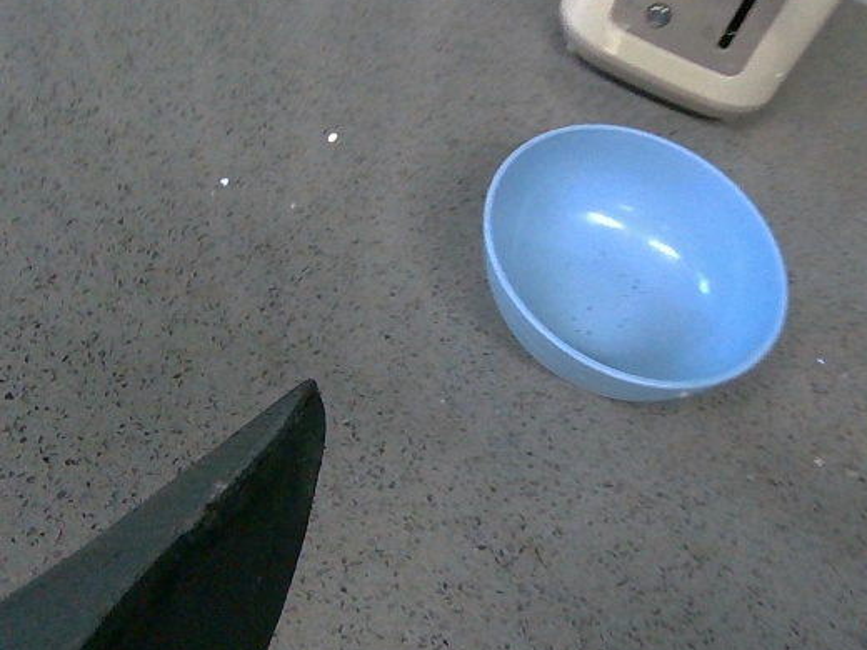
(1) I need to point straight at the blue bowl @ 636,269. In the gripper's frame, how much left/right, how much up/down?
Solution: The alignment correction needed for the blue bowl @ 636,269 in the tool frame is 44 mm to the right and 100 mm down.
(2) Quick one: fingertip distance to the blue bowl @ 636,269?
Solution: From the end effector fingertips to the blue bowl @ 636,269 it is 240 mm.
